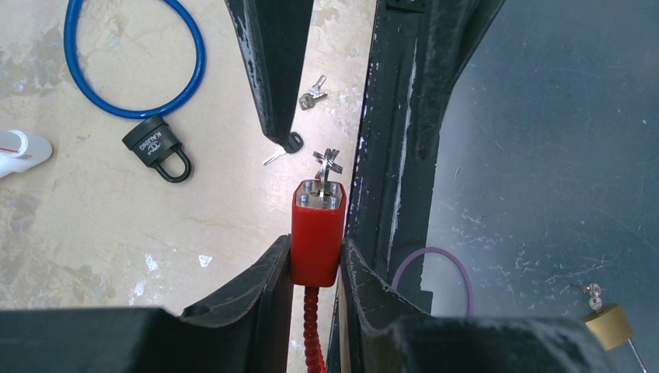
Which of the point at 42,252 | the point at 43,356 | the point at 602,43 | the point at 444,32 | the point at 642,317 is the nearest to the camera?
the point at 43,356

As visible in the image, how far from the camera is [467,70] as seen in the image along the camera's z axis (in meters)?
0.483

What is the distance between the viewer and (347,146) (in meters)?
0.469

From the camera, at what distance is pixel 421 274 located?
453mm

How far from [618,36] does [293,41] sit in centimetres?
62.0

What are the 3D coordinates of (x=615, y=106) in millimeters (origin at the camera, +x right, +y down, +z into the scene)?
(422, -125, 495)

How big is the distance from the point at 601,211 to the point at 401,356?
0.588m

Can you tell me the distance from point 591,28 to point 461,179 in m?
0.316

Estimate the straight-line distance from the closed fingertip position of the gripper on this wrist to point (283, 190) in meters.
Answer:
0.316

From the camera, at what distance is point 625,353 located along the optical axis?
1.502ft

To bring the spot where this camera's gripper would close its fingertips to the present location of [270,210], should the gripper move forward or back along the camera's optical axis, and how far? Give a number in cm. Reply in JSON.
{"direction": "forward", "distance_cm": 30.5}

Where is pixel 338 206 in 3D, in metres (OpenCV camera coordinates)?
(0.001, 0.006, 0.115)

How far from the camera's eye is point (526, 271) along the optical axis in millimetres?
464

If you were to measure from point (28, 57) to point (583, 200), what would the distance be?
799 millimetres

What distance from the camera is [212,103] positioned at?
46.0 cm

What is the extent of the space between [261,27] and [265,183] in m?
0.367

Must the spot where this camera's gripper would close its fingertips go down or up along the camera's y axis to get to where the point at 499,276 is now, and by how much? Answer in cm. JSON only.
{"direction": "down", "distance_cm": 9.6}

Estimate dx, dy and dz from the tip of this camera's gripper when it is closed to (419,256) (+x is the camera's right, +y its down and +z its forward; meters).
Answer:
(0.123, 0.068, 0.307)

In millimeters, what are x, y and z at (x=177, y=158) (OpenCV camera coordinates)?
(-213, -41, 450)

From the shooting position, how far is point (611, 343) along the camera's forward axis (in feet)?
1.462

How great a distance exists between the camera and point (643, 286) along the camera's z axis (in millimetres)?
473

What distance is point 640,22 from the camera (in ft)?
1.671

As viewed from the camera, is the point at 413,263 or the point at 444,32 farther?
the point at 413,263

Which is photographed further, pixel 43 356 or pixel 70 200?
pixel 70 200

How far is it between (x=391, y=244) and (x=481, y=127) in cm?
21.3

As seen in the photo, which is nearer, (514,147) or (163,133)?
(163,133)

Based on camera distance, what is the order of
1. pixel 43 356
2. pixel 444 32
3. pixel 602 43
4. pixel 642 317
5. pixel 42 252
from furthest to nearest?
pixel 602 43, pixel 642 317, pixel 42 252, pixel 444 32, pixel 43 356
